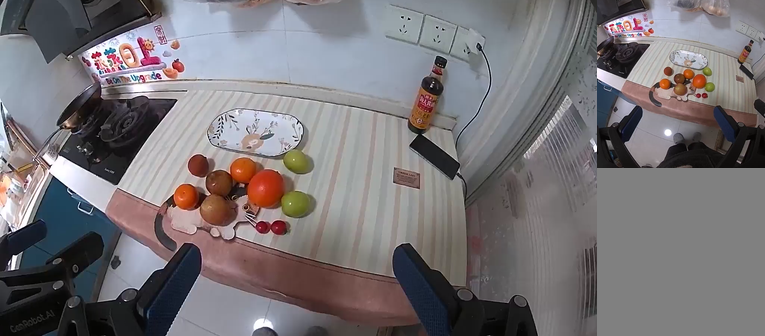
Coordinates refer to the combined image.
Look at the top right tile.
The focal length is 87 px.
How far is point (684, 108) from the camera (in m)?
0.455
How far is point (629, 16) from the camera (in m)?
0.564
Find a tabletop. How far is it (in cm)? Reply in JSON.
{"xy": [726, 72], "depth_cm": 57.2}
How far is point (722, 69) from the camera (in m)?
0.588
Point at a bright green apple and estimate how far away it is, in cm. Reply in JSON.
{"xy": [710, 86], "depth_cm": 46.7}
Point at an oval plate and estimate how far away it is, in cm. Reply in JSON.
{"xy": [675, 59], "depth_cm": 63.1}
